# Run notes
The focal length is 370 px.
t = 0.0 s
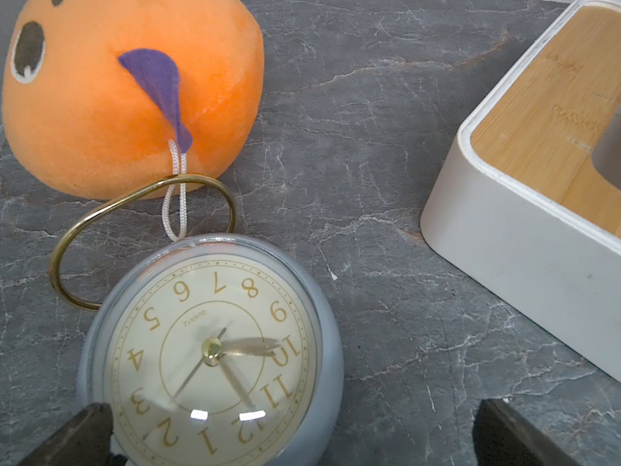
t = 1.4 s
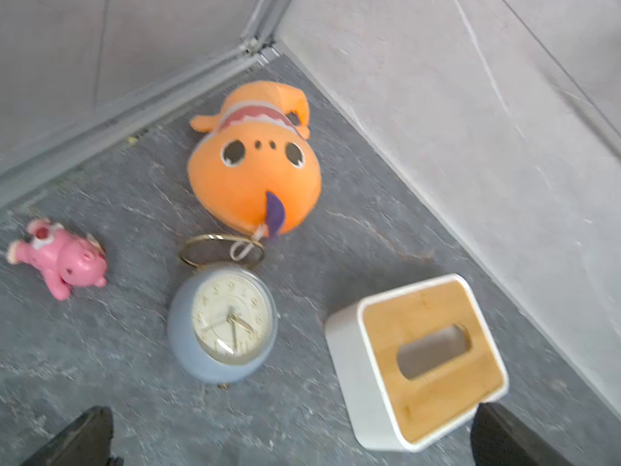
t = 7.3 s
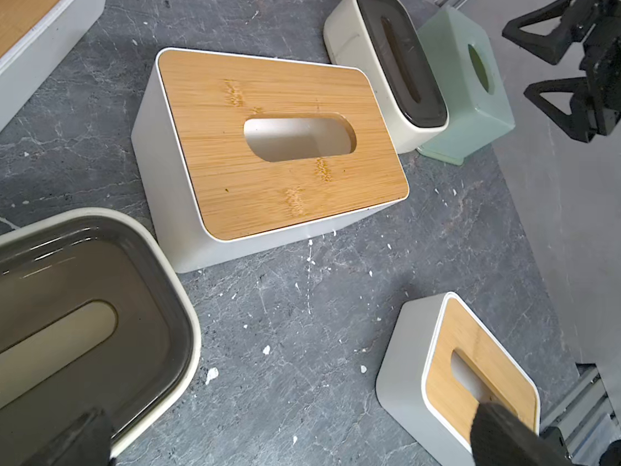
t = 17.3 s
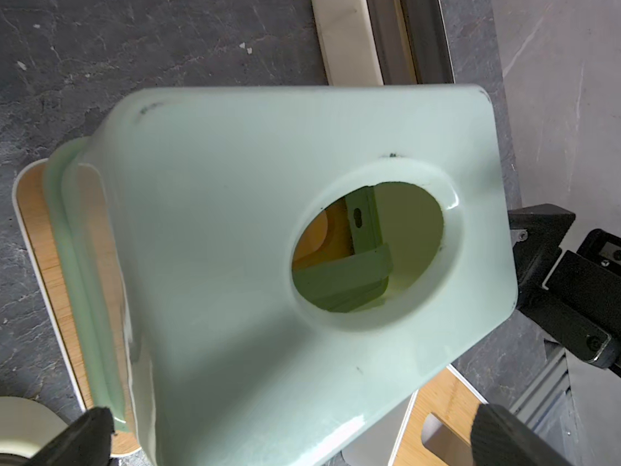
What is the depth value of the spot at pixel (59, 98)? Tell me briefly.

The depth of the spot at pixel (59, 98) is 23.2 cm.

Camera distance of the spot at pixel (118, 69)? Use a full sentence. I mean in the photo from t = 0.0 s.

The camera is separated from the spot at pixel (118, 69) by 12.8 cm.

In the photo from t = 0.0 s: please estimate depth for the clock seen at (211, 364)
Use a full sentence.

The camera is separated from the clock seen at (211, 364) by 11.1 cm.

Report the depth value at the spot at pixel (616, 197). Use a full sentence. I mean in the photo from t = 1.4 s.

As far as I can tell, the spot at pixel (616, 197) is 47.7 cm from the camera.

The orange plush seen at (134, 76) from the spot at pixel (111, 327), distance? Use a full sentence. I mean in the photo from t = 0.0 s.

In the real scene, the orange plush seen at (134, 76) and the spot at pixel (111, 327) are separated by 8.0 cm, point to point.

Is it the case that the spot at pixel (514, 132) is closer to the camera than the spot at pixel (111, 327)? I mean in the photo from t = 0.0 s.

no

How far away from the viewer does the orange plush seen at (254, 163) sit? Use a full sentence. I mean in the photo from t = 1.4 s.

The photo places the orange plush seen at (254, 163) at a depth of 30.7 cm.

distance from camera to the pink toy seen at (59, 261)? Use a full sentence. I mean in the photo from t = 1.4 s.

As far as I can tell, the pink toy seen at (59, 261) is 26.0 cm from the camera.

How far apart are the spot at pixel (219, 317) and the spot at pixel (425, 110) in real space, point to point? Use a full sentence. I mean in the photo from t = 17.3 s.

From the spot at pixel (219, 317) to the spot at pixel (425, 110) it is 11.1 cm.

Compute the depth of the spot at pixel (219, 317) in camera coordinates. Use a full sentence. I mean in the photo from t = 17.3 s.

The spot at pixel (219, 317) appears at a camera distance of 9.3 cm.

